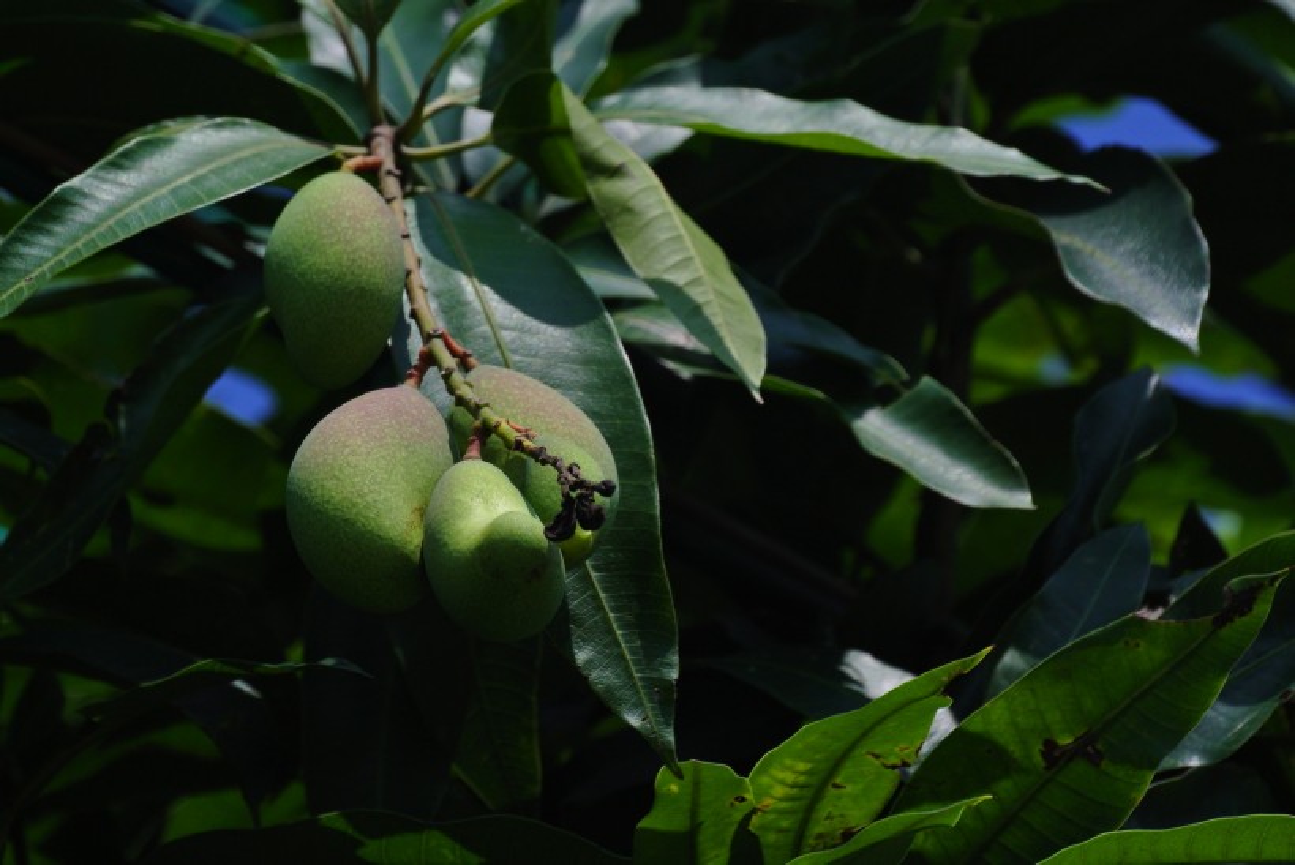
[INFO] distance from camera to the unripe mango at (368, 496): 928mm
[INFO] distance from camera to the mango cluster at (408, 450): 945mm
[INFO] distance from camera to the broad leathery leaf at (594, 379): 1109mm
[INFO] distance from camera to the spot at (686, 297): 1091mm
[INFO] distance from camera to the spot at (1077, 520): 1308mm
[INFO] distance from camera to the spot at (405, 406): 968mm
